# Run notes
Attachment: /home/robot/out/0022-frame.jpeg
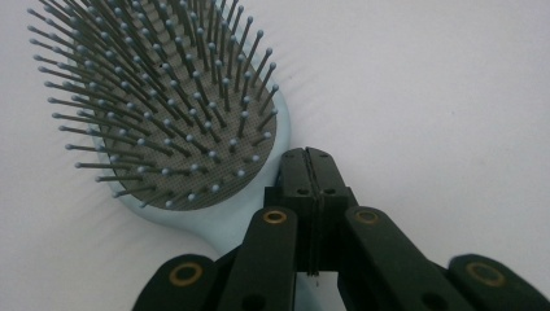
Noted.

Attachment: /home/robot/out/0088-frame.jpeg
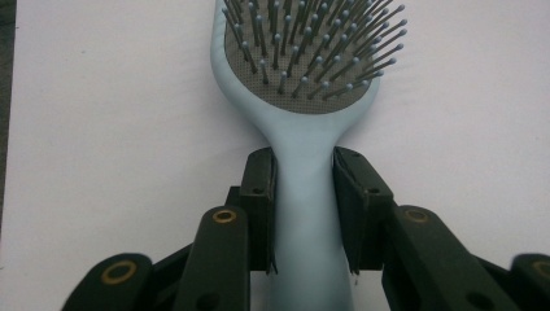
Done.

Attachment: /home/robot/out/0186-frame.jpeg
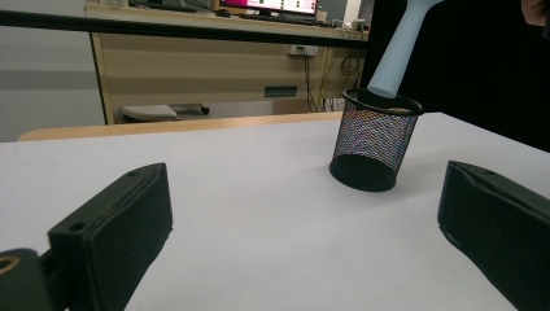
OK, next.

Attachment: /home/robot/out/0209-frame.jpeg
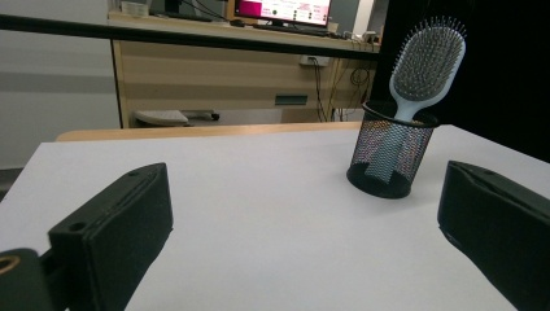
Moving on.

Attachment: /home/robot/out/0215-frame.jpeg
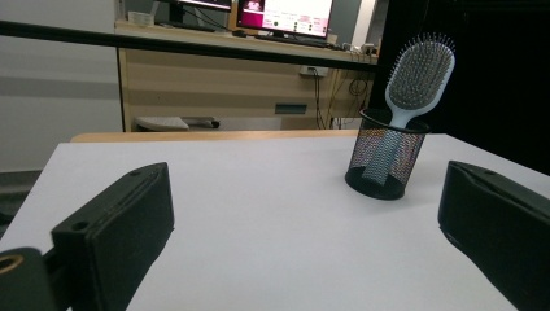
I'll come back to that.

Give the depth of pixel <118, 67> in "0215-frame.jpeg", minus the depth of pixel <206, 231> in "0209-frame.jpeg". 99.0 cm.
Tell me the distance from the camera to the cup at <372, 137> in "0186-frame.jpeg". Approximately 29.4 cm.
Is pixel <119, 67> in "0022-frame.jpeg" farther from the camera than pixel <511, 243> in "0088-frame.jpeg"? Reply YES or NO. NO.
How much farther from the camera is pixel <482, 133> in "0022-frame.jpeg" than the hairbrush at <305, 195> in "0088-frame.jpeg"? 3.2 cm.
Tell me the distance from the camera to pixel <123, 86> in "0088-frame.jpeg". Approximately 13.8 cm.
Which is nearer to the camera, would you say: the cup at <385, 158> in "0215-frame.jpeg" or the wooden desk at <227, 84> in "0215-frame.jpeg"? The cup.
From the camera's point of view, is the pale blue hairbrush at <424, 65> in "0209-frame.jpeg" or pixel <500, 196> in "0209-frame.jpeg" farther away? The pale blue hairbrush at <424, 65> in "0209-frame.jpeg".
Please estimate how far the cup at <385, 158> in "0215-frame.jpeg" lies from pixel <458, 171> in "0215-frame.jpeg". Approximately 27.1 cm.
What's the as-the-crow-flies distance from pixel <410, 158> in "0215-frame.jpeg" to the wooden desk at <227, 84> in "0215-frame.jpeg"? Approximately 127.7 cm.
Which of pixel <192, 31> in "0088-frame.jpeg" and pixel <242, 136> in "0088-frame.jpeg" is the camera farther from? Pixel <192, 31> in "0088-frame.jpeg".
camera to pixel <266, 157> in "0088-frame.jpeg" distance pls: Approximately 9.2 cm.
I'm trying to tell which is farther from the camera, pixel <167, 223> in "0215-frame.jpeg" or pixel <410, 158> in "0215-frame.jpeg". Pixel <410, 158> in "0215-frame.jpeg".
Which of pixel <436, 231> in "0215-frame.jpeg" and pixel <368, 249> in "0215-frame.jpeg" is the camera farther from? Pixel <436, 231> in "0215-frame.jpeg".
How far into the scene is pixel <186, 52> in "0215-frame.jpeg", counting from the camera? Approximately 104.5 cm.
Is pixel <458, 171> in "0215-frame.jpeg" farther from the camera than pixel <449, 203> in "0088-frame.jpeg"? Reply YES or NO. NO.
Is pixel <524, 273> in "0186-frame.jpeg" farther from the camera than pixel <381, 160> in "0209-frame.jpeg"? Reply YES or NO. NO.
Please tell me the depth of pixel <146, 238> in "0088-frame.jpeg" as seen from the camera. Approximately 11.1 cm.
